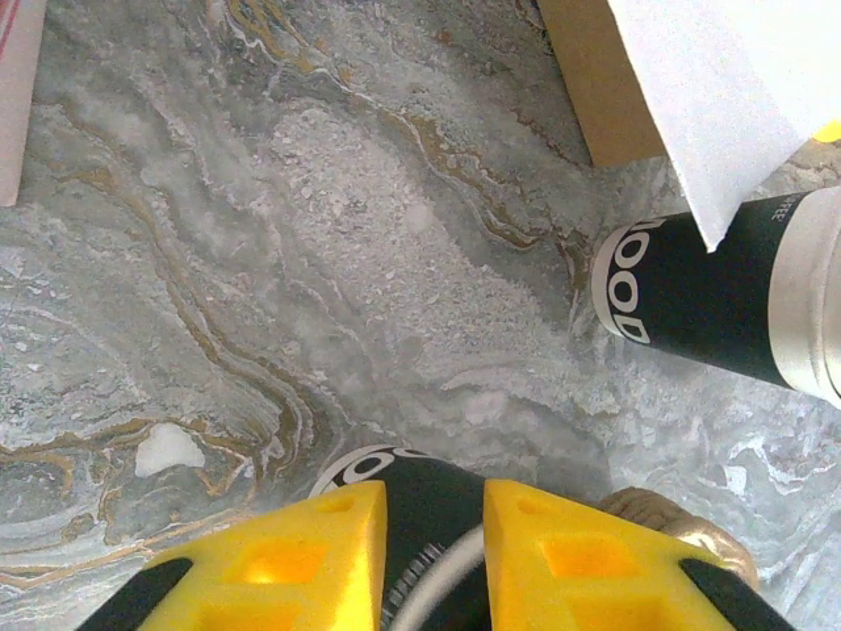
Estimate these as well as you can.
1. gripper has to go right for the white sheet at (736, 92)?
yes
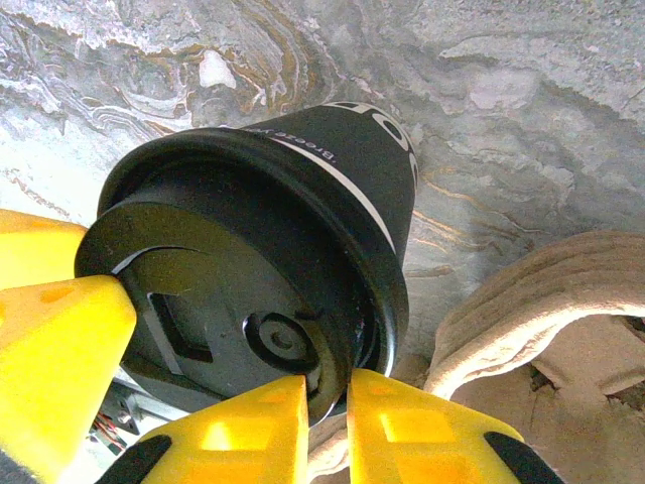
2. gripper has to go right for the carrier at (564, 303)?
yes
